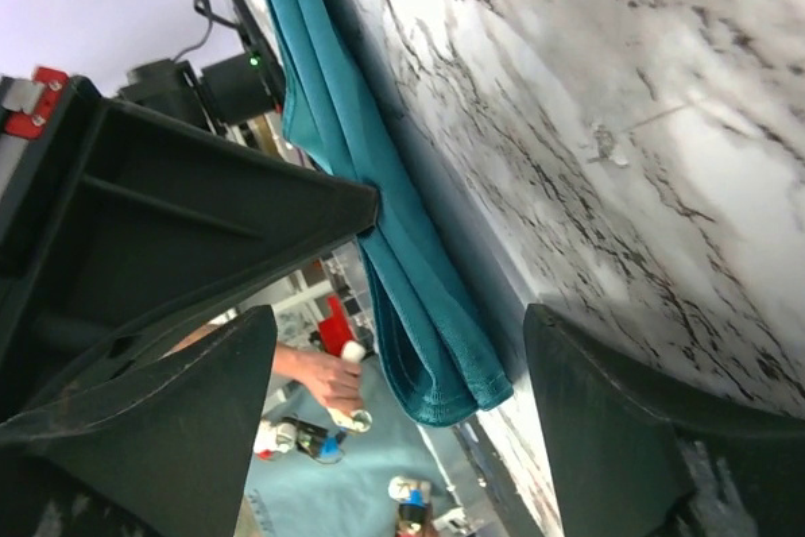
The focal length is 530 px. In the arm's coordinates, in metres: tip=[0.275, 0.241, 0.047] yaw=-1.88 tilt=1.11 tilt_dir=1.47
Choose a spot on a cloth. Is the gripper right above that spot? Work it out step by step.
Cloth: at (438, 358)
Where the gripper would land: (507, 264)
Error right in the image ≈ 0.011 m (measured parallel to the ground, though from here the point appears left of the landing spot)
Error up in the image ≈ -0.020 m
Image right, in the arm's axes = (cos(yaw), sin(yaw)) = (cos(-1.88), sin(-1.88)) = (-0.304, -0.953)
Image up, in the arm's axes = (-sin(yaw), cos(yaw)) = (0.953, -0.304)
Move = error right × image right + error up × image up = 0.011 × (-0.304, -0.953) + (-0.020) × (0.953, -0.304) = (-0.022, -0.004) m
Target = tip + move = (0.275, 0.241) + (-0.022, -0.004) = (0.253, 0.237) m
Length of the move = √((-0.022)² + (-0.004)²) = 0.022 m
Lined up (within 0.02 m)? 0.022 ≥ 0.02, so no
